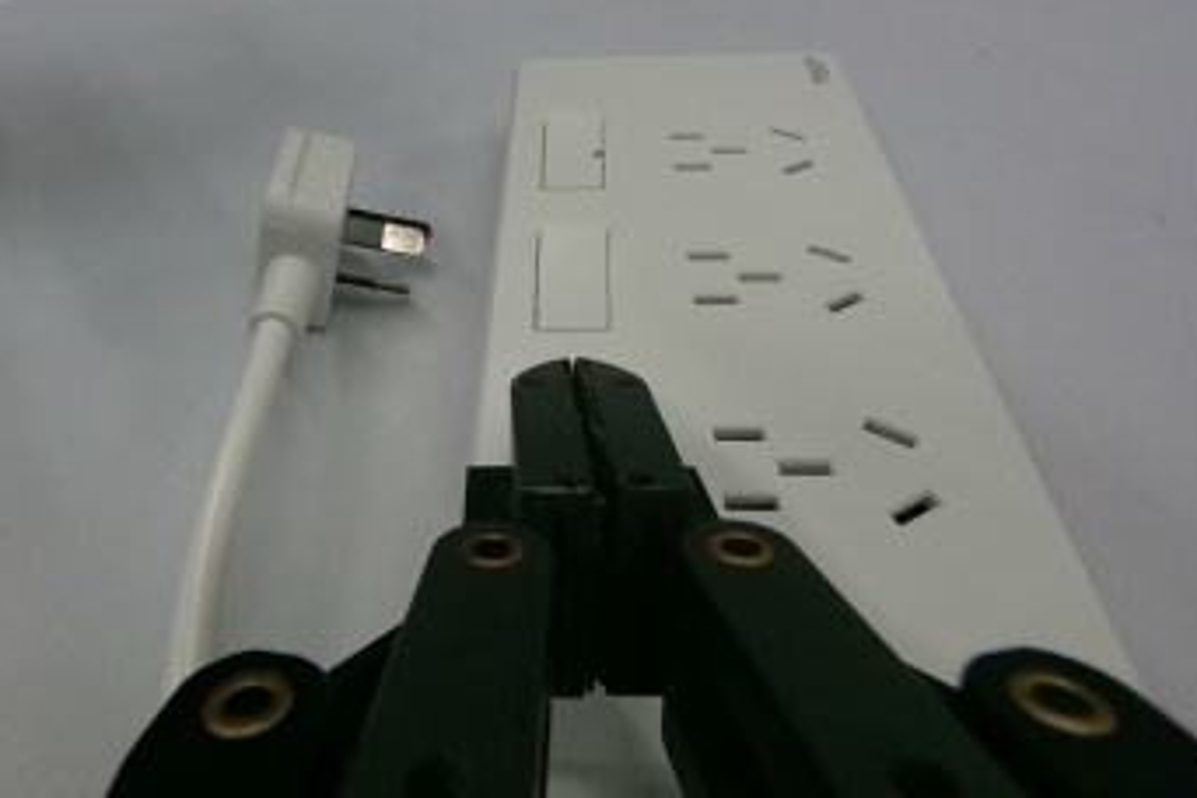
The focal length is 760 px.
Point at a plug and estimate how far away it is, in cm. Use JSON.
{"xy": [309, 222], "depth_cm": 15.4}
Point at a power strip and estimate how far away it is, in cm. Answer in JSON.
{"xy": [715, 264], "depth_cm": 14.8}
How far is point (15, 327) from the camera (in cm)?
18.5
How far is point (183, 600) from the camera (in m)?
0.111
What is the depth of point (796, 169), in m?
0.167
